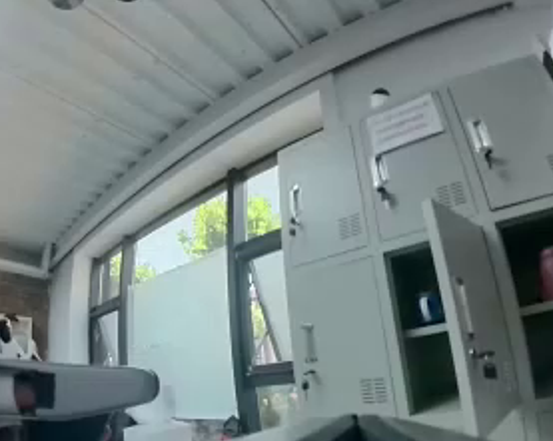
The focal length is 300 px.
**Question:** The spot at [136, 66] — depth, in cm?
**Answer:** 196.7 centimetres

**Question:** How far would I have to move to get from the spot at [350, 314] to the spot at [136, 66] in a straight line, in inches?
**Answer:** 82.6 inches

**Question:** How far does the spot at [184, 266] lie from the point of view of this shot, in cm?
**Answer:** 263.1 centimetres

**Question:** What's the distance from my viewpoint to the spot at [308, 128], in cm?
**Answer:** 212.9 centimetres

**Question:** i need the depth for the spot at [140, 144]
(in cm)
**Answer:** 264.1 centimetres

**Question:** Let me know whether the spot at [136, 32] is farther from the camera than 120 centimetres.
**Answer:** yes

